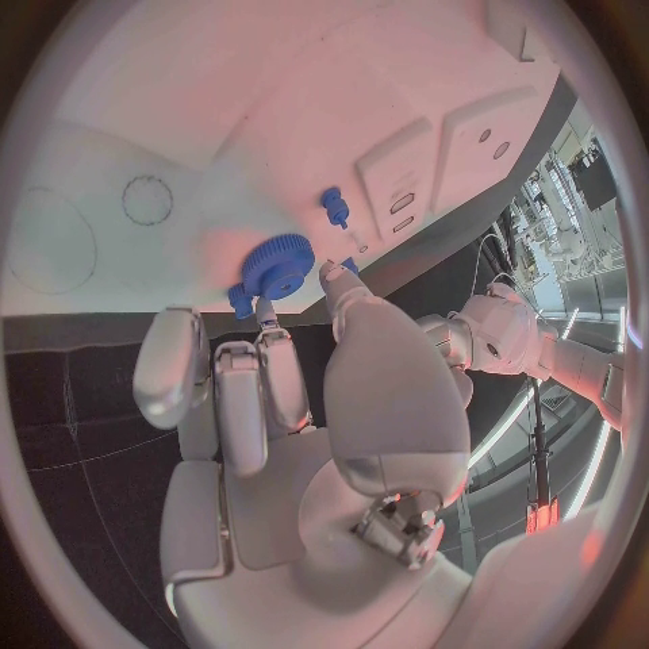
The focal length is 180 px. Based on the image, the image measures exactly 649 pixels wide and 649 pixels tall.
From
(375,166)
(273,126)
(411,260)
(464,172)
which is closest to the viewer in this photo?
(273,126)

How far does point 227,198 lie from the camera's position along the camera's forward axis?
7.6cm

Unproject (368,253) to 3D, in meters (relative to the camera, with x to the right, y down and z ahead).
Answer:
(0.063, -0.072, 0.219)

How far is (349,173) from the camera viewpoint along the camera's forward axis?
96mm

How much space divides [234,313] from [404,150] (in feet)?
0.674

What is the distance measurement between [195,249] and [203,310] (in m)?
0.078

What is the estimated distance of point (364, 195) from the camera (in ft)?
0.389

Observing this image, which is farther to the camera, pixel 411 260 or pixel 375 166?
pixel 411 260

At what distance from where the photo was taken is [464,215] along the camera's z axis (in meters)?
0.226

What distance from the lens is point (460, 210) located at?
0.201 m

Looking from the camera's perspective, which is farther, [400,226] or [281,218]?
[400,226]

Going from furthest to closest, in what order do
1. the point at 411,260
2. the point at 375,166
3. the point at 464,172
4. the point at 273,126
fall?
the point at 411,260, the point at 464,172, the point at 375,166, the point at 273,126

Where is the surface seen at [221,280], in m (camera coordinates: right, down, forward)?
(-0.077, -0.028, 0.131)

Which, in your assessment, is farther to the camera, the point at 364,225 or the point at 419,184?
the point at 364,225

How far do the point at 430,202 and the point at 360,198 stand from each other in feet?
0.325

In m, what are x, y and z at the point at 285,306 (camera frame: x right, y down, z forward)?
(-0.046, -0.021, 0.256)

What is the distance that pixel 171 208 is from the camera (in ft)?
0.201

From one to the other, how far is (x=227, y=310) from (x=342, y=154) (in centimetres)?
16.1

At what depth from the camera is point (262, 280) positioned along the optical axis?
0.132m

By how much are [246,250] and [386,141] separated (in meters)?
0.105

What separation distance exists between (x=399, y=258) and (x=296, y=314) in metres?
0.201

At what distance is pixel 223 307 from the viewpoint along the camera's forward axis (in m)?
0.170

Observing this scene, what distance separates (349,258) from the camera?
0.206 meters
